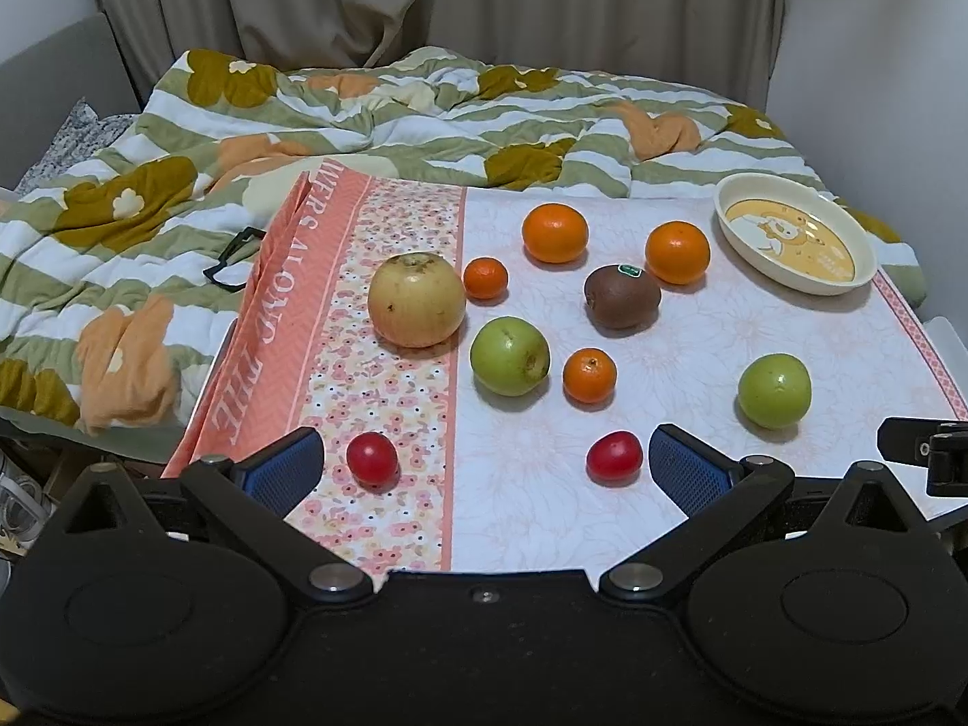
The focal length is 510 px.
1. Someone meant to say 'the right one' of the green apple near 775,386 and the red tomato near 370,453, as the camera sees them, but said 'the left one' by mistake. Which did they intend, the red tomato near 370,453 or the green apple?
the green apple
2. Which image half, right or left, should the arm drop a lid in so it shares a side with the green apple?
right
